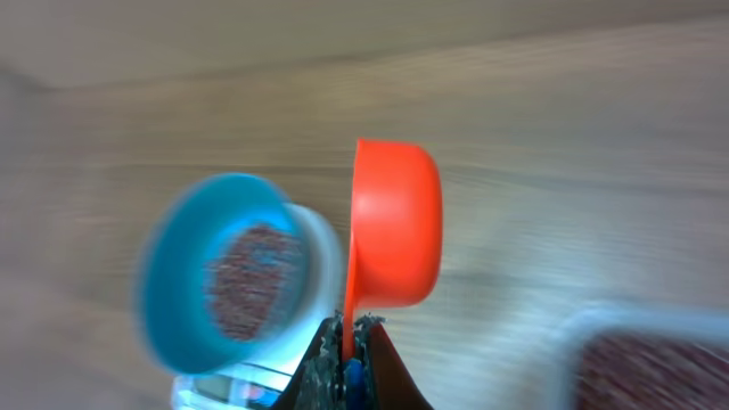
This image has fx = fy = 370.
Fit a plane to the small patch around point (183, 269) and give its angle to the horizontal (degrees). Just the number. 75
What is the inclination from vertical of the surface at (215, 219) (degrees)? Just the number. 14
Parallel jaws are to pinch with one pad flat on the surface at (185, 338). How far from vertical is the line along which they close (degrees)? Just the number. 74
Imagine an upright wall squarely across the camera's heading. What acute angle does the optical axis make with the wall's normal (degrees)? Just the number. 59
